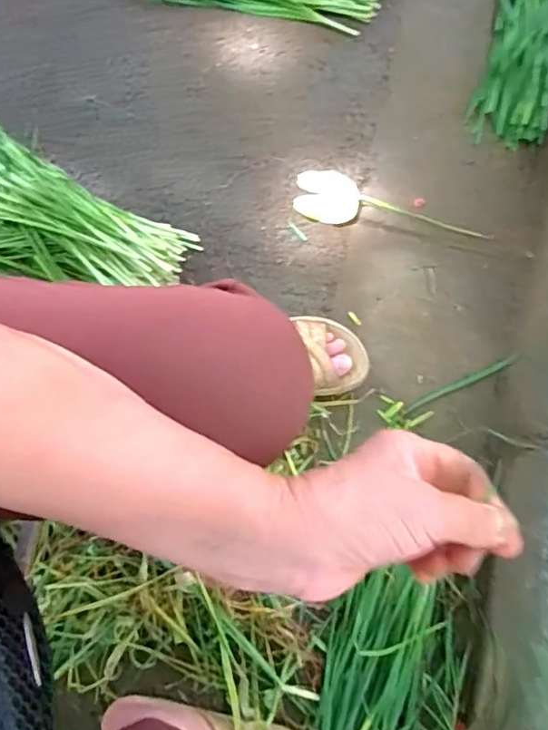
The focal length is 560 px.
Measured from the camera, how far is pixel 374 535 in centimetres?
25.3

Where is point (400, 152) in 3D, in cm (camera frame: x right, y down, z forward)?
(18.2, -31.7, 82.0)

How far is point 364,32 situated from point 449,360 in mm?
512

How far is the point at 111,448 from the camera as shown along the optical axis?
0.244 metres

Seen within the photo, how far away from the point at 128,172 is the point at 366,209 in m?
0.344

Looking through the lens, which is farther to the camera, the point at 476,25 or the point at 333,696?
the point at 476,25

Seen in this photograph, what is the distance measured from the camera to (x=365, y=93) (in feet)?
2.692

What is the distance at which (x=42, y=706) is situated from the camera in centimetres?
31.0

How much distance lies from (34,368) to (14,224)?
0.494m

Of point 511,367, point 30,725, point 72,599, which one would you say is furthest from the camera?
point 511,367

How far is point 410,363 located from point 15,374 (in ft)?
2.046

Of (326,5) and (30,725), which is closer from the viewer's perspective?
(30,725)

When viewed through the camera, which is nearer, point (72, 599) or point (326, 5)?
point (72, 599)

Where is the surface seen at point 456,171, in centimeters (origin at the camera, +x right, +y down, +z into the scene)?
(26.2, -28.8, 82.6)

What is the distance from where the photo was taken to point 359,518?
0.252 metres

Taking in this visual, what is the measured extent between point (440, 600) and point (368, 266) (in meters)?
0.438

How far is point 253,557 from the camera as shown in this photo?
0.851 feet

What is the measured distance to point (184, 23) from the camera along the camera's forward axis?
803 mm

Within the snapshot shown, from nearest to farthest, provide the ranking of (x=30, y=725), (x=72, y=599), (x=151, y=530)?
(x=151, y=530) < (x=30, y=725) < (x=72, y=599)

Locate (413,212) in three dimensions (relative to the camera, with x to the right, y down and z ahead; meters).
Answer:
(0.197, -0.226, 0.818)

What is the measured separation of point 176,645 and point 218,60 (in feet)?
2.609

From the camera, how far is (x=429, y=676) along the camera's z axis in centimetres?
72.3

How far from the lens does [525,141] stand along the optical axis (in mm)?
836
